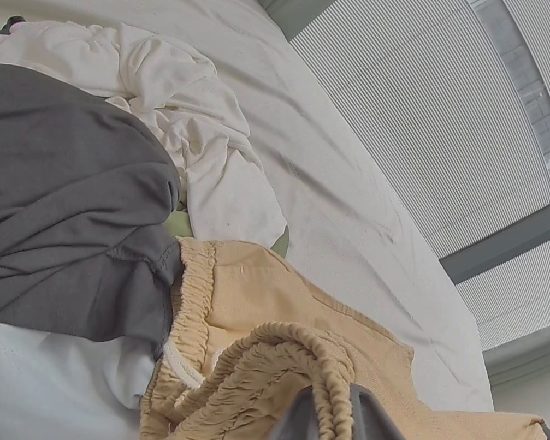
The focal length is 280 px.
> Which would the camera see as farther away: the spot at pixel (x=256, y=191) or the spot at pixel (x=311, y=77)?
The spot at pixel (x=311, y=77)
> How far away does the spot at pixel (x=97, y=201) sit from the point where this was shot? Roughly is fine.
166 mm
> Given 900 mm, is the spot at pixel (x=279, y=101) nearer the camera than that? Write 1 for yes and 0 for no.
1
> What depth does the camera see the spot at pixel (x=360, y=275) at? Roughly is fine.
471 mm
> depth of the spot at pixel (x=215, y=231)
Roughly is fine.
258 mm
